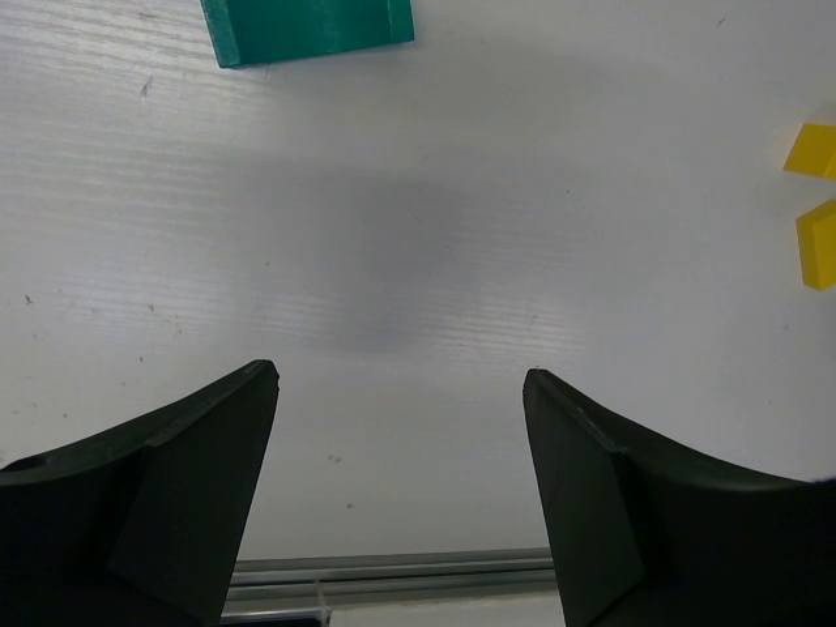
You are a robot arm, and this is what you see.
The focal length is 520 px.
Q1. When swapping the green block located at column 254, row 32 and the yellow block located at column 817, row 227, which object travels toward the left of the frame: the yellow block located at column 817, row 227 or the green block located at column 254, row 32?
A1. the yellow block

Q2. Which statement about distance from the camera is true: the yellow block located at column 817, row 227 is nearer or the green block located at column 254, row 32 is nearer?
A2. the green block is nearer

Q3. Would a gripper starting at the left edge of the image have less or more risk of hitting the green block located at column 254, row 32 than one at the right edge?
A3. more

Q4. Would a student be correct in claiming the camera is closer to the green block located at column 254, row 32 than to the yellow block located at column 817, row 227?
A4. yes

